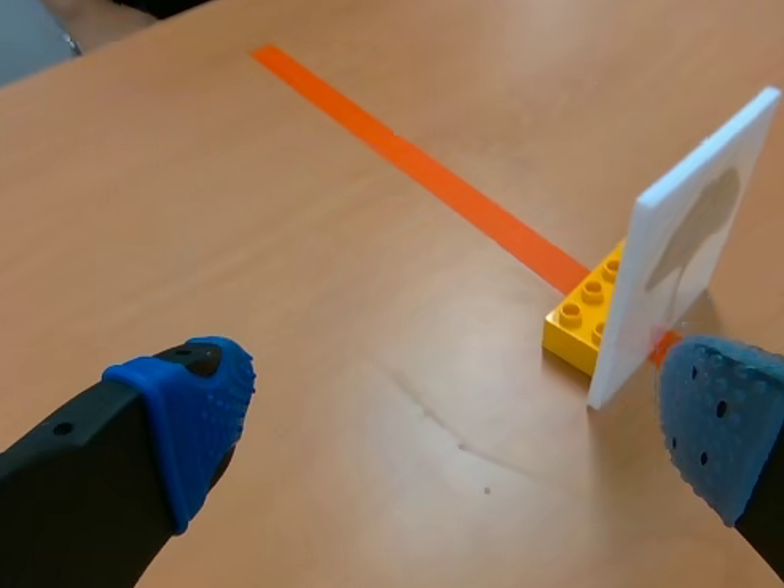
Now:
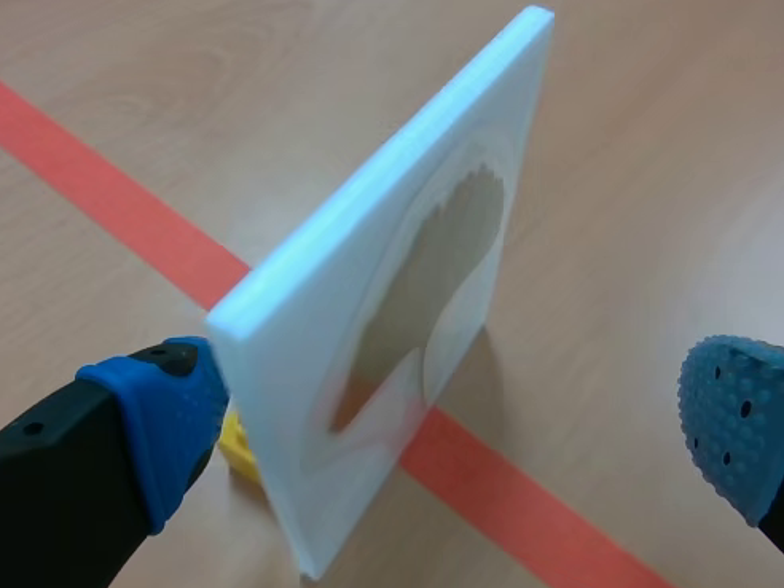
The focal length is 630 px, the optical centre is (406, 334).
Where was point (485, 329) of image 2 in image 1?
[707, 291]
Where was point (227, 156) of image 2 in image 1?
[531, 176]
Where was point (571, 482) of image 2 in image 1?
hidden
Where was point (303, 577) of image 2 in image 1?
[588, 407]
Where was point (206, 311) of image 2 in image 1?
[523, 264]
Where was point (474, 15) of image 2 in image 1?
[704, 92]
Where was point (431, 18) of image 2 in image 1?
[671, 93]
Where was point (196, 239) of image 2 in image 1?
[514, 223]
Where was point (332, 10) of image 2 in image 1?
[599, 86]
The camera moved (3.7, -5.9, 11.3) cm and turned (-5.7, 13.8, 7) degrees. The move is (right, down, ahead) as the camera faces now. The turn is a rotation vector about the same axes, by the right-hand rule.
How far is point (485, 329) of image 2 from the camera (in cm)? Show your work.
Same point in image 1: (707, 291)
Lens distortion: small
Corrected for the turn = (707, 291) rotated by (5.7, -13.8, -7) degrees = (529, 208)
Parallax in y = 208 − 329 = -121 px
Pixels from centre = 208 − 334 = -126 px
Depth = (focal length × move down − pixels from centre × move ahead) ÷ parallax = (630 × (-5.9) − (-126) × 11.3) ÷ (-121) = (-3717 − (-1423.8)) ÷ (-121) = -2293.2 ÷ (-121) = 19.0 cm
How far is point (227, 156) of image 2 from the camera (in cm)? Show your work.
Same point in image 1: (531, 176)
Lens distortion: small
Corrected for the turn = (531, 176) rotated by (5.7, -13.8, -7) degrees = (355, 105)
Parallax in x = 355 − 227 = 128 px
Pixels from centre = 355 − 406 = -51 px
Depth = (focal length × move right − pixels from centre × move ahead) ÷ parallax = (630 × 3.7 − (-51) × 11.3) ÷ 128 = (2331 − (-576.3)) ÷ 128 = 2907.3 ÷ 128 = 22.7 cm
